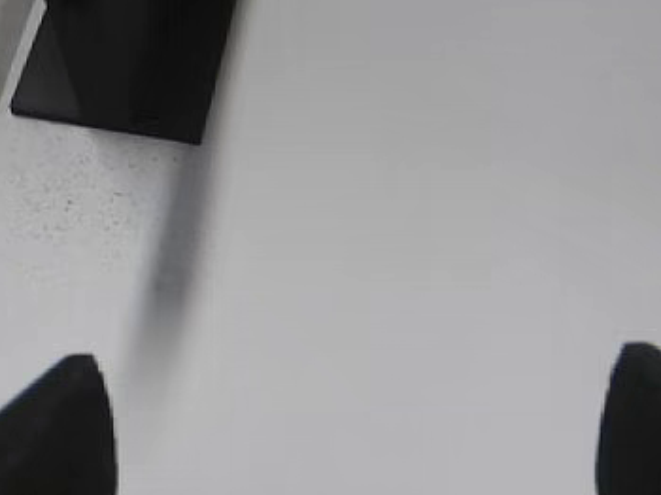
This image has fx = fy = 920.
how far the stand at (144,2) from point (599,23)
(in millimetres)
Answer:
Approximately 208 mm.
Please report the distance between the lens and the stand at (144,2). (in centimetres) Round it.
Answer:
Depth: 37 cm.
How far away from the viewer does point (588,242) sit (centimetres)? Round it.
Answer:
Around 38 cm.
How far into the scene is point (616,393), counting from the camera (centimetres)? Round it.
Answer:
Maybe 11 cm.
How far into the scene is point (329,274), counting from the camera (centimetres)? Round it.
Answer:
It's 36 cm away.
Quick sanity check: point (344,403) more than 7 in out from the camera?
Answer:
yes
